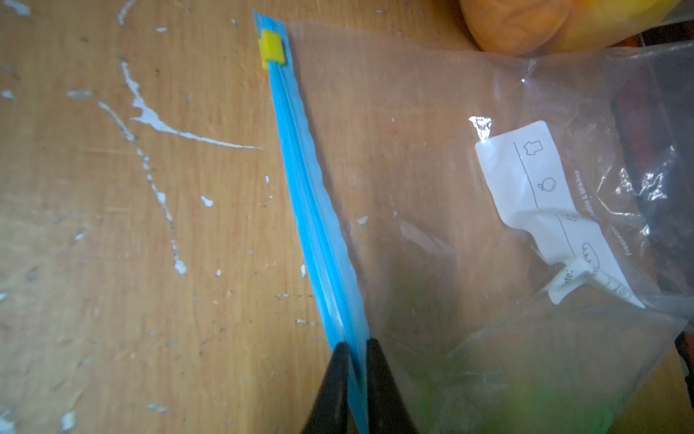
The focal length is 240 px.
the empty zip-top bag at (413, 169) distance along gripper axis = 74mm
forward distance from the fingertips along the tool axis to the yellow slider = 76mm
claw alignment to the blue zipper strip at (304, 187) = 22mm to the left; 49mm up
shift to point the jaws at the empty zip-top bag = 35mm to the right; 48mm up
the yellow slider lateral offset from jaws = 39mm to the left
